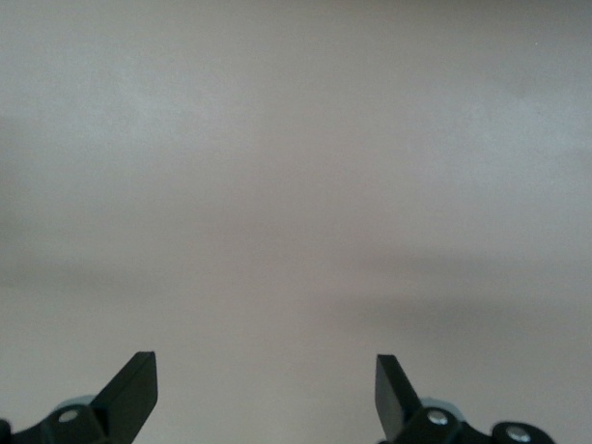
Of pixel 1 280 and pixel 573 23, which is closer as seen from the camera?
pixel 573 23

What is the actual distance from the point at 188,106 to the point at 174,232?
18.2cm

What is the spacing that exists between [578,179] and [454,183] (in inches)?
7.16

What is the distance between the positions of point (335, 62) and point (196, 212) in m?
0.29

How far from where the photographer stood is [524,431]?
9.4 cm

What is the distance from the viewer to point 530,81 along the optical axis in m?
0.52

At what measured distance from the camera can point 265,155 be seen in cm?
53.8

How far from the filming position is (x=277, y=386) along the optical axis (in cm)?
58.2

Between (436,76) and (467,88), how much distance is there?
47 mm

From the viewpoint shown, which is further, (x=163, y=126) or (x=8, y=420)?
(x=8, y=420)

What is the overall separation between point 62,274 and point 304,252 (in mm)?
368

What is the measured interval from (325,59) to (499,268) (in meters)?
0.40

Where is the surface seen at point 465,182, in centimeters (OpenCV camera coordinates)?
(24.7, -5.7, 54.2)

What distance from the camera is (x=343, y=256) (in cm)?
55.6

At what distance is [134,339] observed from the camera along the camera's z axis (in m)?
0.57

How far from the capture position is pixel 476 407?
58.5 cm

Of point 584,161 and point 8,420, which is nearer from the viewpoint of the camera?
point 584,161

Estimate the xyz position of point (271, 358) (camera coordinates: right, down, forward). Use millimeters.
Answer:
(-38, 212, 576)

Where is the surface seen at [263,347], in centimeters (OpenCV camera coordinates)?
(-5.1, 19.5, 57.4)

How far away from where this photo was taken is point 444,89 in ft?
1.72

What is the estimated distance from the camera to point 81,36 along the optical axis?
1.693 ft
